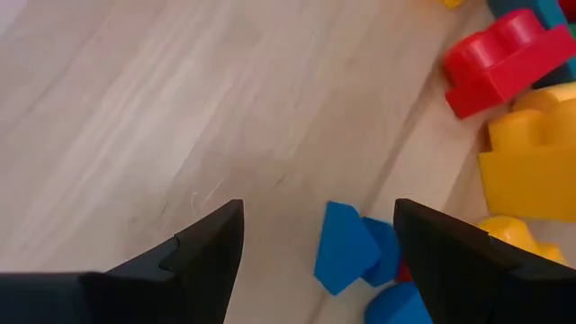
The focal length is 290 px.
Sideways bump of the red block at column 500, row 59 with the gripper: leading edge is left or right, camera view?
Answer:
right
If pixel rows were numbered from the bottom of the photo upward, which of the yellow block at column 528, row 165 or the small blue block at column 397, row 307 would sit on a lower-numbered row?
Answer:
the small blue block
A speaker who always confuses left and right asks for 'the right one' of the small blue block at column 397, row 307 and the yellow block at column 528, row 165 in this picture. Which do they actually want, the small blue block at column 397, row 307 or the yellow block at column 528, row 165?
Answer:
the small blue block
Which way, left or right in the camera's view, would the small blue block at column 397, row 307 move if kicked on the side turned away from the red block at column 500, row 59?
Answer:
right
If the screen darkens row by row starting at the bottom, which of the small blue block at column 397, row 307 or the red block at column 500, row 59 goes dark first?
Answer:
the small blue block
